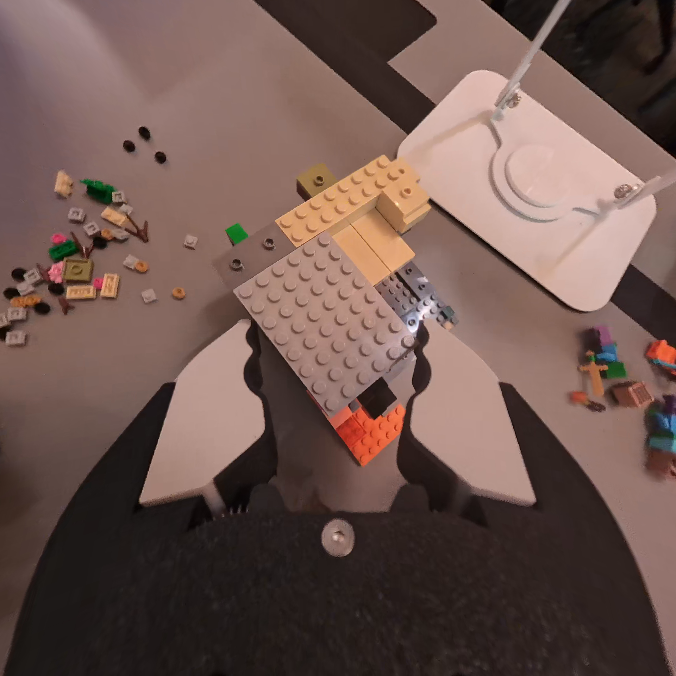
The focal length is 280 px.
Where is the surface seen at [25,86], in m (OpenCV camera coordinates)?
(-0.248, -0.199, 0.225)

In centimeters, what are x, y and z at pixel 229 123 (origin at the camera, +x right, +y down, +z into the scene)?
(-9.2, -18.3, 24.1)

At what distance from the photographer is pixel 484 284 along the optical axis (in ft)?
0.784

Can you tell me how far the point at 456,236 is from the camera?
245mm

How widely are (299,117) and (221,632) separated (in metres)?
0.317

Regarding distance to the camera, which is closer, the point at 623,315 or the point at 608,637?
the point at 608,637

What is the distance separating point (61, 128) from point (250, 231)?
0.167m

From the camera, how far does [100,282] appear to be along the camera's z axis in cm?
19.8

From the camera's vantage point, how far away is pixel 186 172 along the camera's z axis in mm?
227

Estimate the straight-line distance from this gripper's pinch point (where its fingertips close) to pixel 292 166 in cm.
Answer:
17.1

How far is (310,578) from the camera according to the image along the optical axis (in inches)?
1.76

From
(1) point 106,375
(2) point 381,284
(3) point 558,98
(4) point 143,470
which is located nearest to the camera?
(4) point 143,470

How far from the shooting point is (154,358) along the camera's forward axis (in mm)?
196

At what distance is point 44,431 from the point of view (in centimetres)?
17.9

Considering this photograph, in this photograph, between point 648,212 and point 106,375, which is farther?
point 648,212

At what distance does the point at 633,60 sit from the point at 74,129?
7.676 ft

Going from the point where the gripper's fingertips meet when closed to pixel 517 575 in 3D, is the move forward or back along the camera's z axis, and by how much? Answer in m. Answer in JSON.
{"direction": "back", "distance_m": 0.099}

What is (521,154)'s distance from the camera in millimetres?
255

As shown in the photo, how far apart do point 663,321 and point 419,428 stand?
1.064ft

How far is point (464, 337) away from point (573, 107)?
0.284 m

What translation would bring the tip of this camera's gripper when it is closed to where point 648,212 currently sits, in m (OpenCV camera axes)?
(0.296, -0.111, 0.127)

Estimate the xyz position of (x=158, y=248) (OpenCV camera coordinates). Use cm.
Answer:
(-13.5, -6.7, 21.2)

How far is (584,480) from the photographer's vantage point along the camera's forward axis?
6.2 centimetres

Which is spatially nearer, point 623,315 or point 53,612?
point 53,612

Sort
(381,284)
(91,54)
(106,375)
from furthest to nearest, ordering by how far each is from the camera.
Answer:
(91,54), (106,375), (381,284)

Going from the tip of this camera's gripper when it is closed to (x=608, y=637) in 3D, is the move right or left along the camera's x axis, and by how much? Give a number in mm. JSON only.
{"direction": "right", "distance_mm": 40}

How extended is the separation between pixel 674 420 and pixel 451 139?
0.962ft
